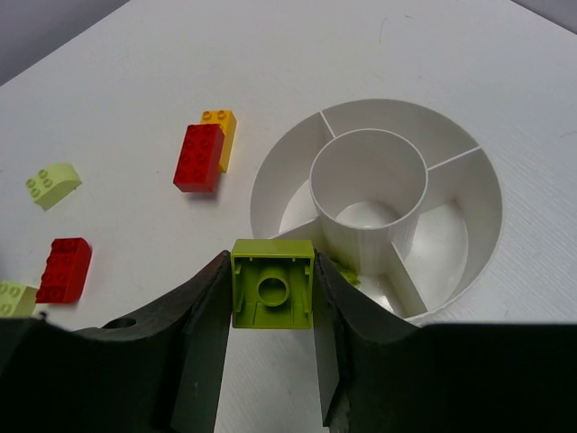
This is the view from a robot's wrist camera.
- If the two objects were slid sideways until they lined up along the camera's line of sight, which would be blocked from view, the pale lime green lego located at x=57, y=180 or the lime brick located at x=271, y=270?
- The pale lime green lego
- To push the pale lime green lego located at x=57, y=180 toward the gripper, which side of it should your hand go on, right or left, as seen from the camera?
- Left
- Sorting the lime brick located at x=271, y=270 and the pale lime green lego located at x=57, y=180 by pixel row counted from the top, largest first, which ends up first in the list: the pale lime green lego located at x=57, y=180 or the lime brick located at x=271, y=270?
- The lime brick
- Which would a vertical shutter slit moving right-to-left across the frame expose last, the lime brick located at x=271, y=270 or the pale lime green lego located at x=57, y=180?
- The pale lime green lego
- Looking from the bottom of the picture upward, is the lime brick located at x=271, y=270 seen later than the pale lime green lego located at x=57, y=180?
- No
